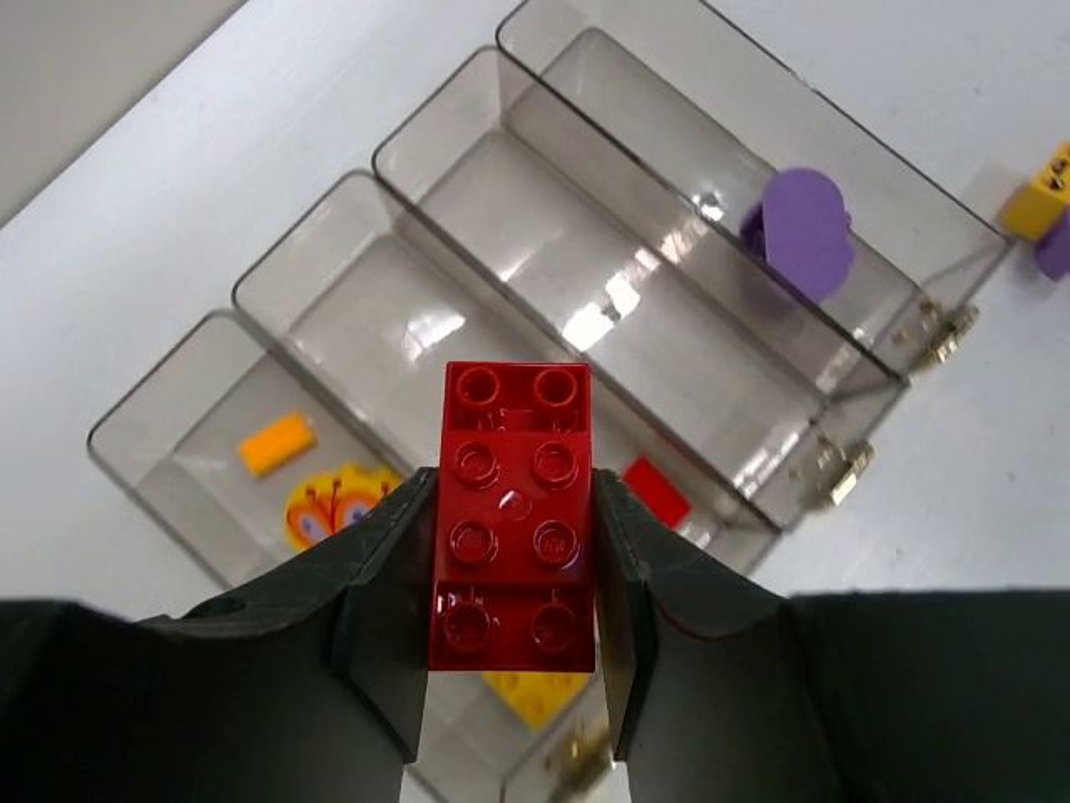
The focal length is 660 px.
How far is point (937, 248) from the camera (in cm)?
33.2
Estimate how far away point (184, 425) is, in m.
0.309
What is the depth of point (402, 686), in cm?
10.2
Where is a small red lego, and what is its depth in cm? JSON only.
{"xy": [514, 581], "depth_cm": 12.3}
